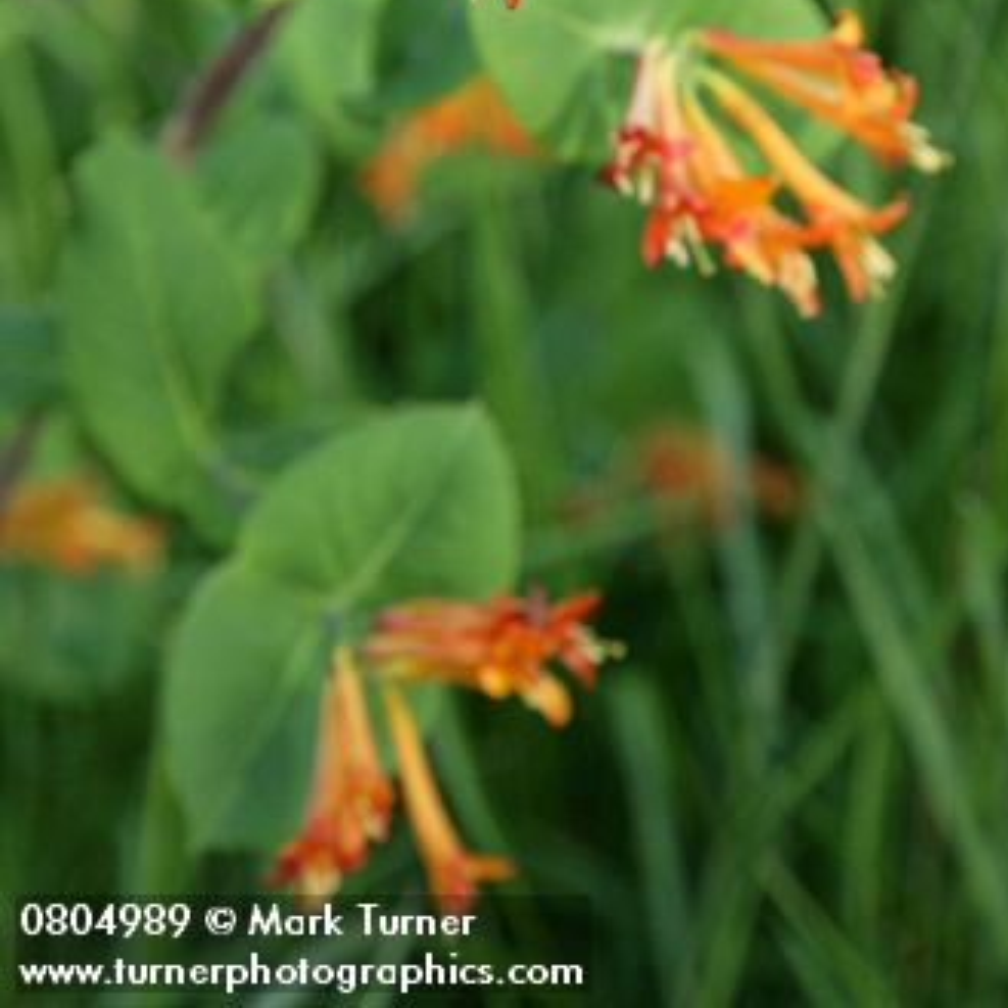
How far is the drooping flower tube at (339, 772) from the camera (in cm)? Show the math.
Edge pixels: (348, 647), (280, 886)
Real span ≈ 3.2 cm
Span in pixels = √((348 − 280)² + (886 − 647)²) = 248 px
Focal length ≈ 4830 px
Distance = focal length × real span ÷ span in pixels = 4830 × 3.2 ÷ 248 = 62.3 cm
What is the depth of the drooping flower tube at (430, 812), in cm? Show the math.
Edge pixels: (385, 685), (507, 879)
Real span ≈ 3.0 cm
Span in pixels = √((507 − 385)² + (879 − 685)²) = 229 px
Distance = focal length × real span ÷ span in pixels = 4830 × 3.0 ÷ 229 = 63.3 cm
